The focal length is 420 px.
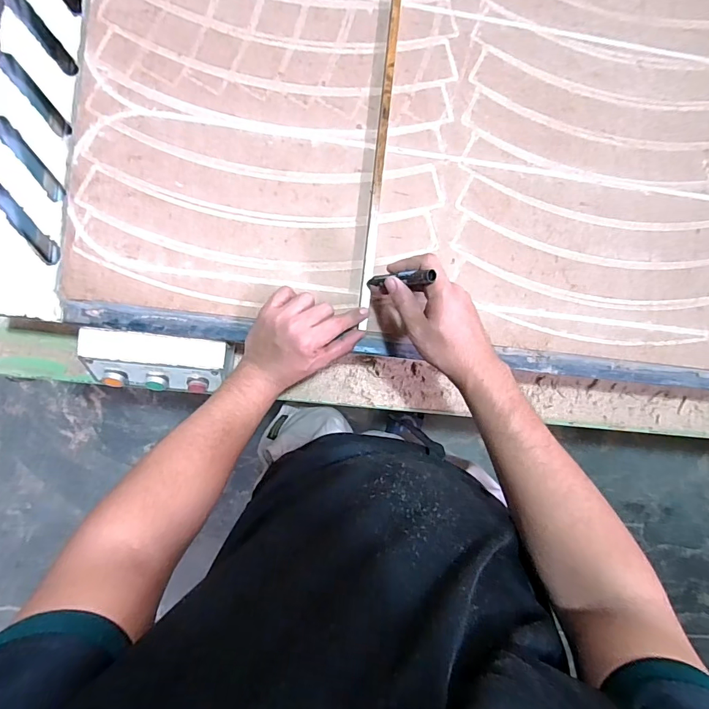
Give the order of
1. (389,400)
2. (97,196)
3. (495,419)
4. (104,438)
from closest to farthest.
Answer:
(495,419) < (97,196) < (389,400) < (104,438)

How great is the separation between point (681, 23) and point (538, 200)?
1.091 feet

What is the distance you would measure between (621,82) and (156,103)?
63.2 centimetres

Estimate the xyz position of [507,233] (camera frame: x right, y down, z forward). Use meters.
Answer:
(0.210, -0.166, 0.579)

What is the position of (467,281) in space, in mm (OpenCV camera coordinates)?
(156, -100, 584)

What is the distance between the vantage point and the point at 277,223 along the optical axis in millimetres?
553

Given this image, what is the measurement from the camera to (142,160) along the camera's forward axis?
53.7cm

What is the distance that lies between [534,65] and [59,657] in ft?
2.565

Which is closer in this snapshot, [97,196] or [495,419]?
[495,419]

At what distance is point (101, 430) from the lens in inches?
54.34

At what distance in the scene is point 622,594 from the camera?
1.128 feet

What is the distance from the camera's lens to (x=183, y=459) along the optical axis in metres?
0.406

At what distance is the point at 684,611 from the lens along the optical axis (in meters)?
1.574

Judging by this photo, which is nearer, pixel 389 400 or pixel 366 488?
pixel 366 488

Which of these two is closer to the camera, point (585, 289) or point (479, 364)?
point (479, 364)

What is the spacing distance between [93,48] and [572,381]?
0.852 m

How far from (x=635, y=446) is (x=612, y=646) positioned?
141.7cm

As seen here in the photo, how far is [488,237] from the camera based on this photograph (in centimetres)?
57.7

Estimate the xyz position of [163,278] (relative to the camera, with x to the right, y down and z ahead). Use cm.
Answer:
(-24.3, -9.6, 53.8)

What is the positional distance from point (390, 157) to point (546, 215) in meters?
0.230

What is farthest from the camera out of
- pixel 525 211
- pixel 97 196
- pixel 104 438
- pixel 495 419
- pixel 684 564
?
pixel 684 564

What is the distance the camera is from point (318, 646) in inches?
9.10

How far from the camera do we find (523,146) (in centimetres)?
58.6
